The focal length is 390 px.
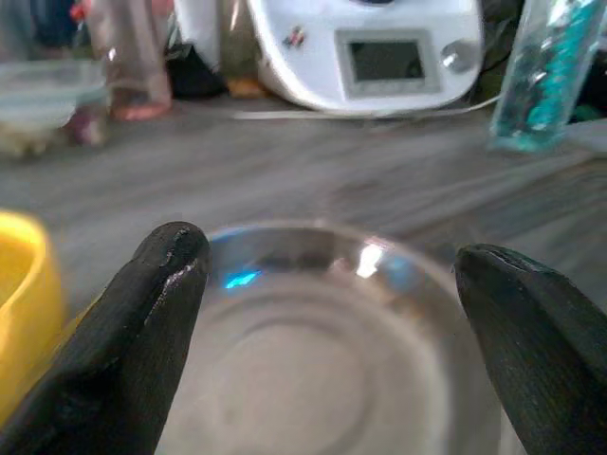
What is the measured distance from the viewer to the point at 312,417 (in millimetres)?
153

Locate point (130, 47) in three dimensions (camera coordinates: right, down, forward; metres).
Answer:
(-0.200, -0.205, 0.436)

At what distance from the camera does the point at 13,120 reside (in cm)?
30.7

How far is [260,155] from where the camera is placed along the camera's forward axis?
0.363 metres

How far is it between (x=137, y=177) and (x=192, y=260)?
10.55 inches

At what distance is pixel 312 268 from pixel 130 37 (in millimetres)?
383

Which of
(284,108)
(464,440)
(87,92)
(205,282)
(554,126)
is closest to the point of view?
(205,282)

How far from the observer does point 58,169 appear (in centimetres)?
33.3

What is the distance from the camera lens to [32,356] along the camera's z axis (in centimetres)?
12.9

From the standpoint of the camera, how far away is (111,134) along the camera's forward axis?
0.396 m

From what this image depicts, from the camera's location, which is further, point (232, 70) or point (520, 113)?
point (232, 70)

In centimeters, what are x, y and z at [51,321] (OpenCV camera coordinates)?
(-9.6, 3.6, 14.5)

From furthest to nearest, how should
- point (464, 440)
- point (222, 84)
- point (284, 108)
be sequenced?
point (222, 84)
point (284, 108)
point (464, 440)

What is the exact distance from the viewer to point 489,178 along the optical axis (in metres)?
0.329

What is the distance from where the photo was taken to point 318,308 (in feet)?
0.638

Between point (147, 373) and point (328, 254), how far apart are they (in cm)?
14.8

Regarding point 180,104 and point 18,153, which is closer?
point 18,153

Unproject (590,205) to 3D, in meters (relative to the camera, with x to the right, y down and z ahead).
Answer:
(0.219, -0.017, 0.295)

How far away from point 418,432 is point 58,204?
0.931 feet

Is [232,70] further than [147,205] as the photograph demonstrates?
Yes

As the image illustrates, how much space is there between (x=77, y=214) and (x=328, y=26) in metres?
0.330

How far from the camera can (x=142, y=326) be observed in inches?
2.48

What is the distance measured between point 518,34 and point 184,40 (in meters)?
0.402
